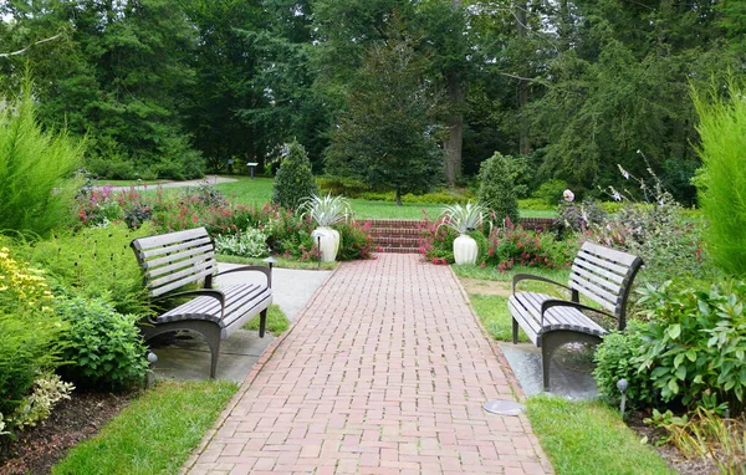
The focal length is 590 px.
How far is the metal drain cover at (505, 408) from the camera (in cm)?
422.3
